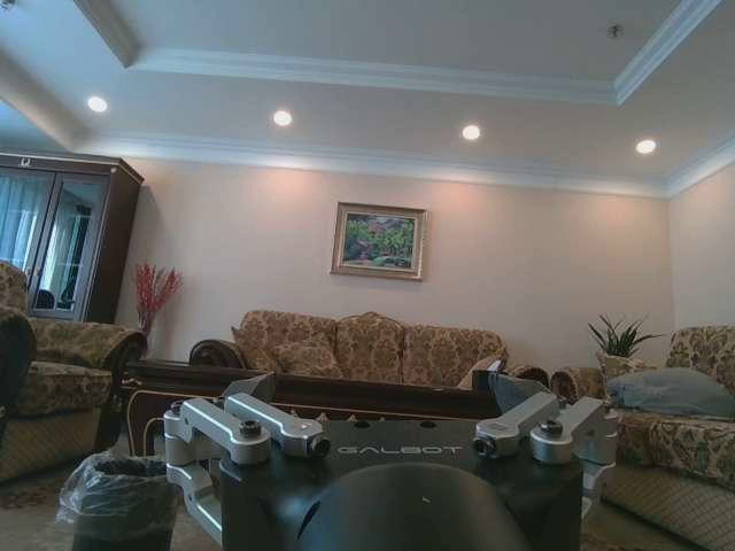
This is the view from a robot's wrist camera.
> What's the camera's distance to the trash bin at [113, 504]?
about 1.00 m
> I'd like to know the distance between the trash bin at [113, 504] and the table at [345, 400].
about 0.82 m
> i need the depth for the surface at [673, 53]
about 2.62 m
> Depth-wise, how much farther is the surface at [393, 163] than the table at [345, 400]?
about 2.43 m
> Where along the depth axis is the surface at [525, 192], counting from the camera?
about 4.04 m
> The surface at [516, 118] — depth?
about 3.40 m
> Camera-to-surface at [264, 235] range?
about 3.94 m
